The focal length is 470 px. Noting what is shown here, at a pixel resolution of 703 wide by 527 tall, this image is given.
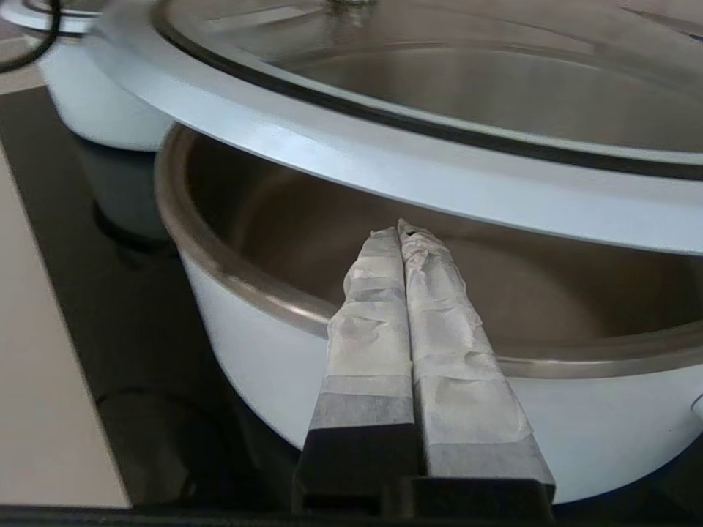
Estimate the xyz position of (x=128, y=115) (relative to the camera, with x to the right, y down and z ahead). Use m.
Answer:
(-0.210, -0.140, 0.449)

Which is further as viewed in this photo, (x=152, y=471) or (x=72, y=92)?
(x=72, y=92)

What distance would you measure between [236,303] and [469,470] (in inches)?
4.90

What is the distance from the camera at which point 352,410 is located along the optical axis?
0.076m

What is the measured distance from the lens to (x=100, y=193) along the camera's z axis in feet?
1.426

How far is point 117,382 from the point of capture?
26.7 cm

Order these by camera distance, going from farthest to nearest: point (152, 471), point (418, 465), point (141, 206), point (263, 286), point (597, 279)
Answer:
point (141, 206) → point (597, 279) → point (152, 471) → point (263, 286) → point (418, 465)

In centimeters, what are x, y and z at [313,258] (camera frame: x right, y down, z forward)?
(-2.7, -0.3, 34.6)

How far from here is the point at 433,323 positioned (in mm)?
92

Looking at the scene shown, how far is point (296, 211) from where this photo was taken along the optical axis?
1.117 ft

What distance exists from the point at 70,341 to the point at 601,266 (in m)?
0.342

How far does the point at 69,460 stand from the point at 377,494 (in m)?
0.228

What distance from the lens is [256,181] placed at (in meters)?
0.305

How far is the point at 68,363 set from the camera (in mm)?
281

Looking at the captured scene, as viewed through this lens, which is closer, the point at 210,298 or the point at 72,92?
the point at 210,298

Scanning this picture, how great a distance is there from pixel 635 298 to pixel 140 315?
311mm

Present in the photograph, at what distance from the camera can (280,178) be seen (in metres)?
0.321

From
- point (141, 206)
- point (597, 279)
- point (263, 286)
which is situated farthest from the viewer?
point (141, 206)

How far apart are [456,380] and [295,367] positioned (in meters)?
0.110

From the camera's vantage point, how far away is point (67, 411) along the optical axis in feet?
0.833

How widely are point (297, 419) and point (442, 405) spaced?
14.6cm

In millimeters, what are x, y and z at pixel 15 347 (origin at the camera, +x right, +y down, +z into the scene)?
(-206, 51, 293)
